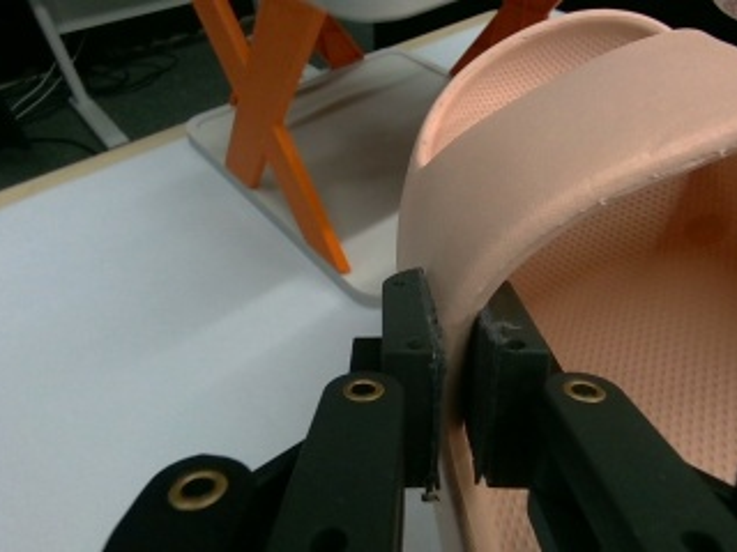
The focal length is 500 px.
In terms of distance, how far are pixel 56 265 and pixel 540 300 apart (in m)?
0.30

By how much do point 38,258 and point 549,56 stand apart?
33.1cm

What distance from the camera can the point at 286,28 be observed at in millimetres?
220

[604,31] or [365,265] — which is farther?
[365,265]

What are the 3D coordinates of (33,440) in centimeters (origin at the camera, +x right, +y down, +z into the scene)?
(-16.2, 8.0, 25.1)

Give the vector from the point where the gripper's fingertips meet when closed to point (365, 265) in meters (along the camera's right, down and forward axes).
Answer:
(-0.018, -0.014, 0.196)

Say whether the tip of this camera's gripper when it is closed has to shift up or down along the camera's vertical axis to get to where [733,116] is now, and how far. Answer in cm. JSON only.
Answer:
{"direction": "up", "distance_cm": 3.3}

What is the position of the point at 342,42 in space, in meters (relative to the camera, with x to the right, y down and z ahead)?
(-0.024, -0.223, 0.479)

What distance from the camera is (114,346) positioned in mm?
287

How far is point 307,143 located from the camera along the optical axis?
1.320ft

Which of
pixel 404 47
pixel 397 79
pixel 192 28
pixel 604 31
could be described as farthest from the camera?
pixel 192 28

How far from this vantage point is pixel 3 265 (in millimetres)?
334

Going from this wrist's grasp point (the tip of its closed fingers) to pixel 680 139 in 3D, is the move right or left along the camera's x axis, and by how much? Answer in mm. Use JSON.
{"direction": "right", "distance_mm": 32}

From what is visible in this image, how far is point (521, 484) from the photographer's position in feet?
0.26

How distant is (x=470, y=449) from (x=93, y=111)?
198.5 cm

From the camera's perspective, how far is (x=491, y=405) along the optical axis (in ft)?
0.25

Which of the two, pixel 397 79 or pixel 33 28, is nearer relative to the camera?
pixel 397 79

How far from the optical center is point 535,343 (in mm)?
75

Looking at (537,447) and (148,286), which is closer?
(537,447)

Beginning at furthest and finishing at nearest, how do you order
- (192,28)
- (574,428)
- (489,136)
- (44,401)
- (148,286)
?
1. (192,28)
2. (148,286)
3. (44,401)
4. (489,136)
5. (574,428)

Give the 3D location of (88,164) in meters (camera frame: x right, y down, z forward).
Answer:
(-0.238, -0.095, 0.440)

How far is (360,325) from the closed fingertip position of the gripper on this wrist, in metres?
0.18

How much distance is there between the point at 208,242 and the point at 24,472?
161 millimetres

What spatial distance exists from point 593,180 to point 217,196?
1.091 feet

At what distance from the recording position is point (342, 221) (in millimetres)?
338

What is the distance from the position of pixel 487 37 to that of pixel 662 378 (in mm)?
343

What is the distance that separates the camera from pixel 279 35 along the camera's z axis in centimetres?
22.7
